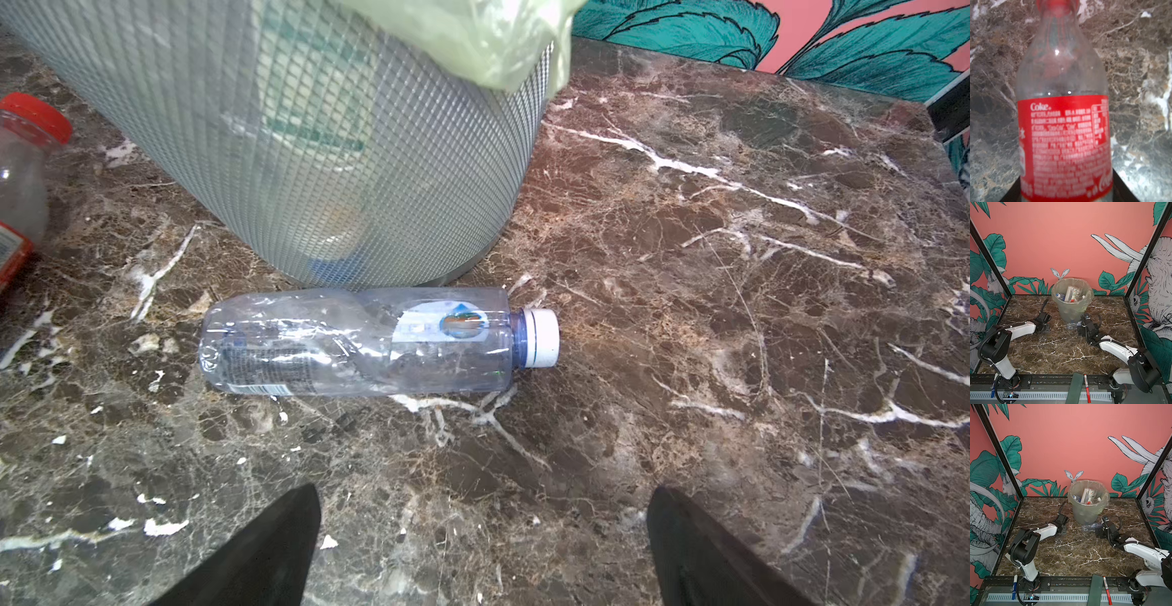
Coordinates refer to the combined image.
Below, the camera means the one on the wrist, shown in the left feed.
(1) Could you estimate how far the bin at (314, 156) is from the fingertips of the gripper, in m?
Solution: 0.120 meters
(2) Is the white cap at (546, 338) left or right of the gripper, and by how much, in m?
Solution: right 0.037 meters
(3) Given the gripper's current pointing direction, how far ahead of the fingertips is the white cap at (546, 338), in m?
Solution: 0.097 meters
